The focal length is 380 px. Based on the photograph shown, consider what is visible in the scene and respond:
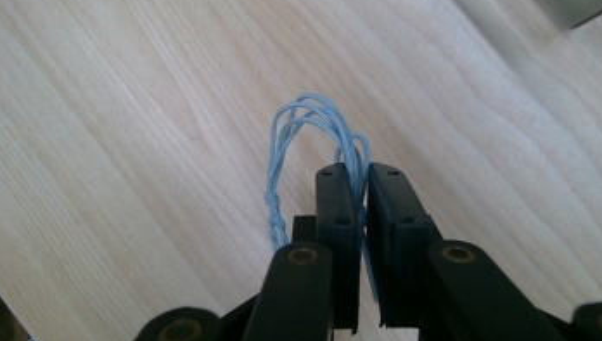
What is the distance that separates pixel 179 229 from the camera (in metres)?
0.171

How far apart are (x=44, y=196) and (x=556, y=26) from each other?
23.6 cm

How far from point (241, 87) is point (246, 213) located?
0.182ft

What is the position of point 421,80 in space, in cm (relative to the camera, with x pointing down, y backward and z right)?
(-3.8, -15.6, 5.1)

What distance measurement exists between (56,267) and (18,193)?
0.038m

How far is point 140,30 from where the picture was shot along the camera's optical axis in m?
0.171

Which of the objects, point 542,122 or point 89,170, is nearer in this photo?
point 542,122

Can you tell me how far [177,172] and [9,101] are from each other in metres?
0.085

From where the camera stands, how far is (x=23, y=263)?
18.1cm

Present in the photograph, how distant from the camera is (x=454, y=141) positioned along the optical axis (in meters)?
0.155

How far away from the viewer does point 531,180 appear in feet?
0.497

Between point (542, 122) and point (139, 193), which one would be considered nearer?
point (542, 122)

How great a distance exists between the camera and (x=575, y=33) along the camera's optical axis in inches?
5.80

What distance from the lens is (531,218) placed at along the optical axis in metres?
0.152

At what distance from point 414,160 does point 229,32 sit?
0.098 m

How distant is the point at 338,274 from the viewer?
74 millimetres

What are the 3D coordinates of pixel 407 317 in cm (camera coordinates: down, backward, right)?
(3.0, -7.5, 2.2)

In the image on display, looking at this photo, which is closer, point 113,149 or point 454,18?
point 454,18

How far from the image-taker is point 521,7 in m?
0.150

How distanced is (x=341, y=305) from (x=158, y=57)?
0.467ft

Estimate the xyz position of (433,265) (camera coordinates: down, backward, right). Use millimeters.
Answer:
(17, -64, 23)
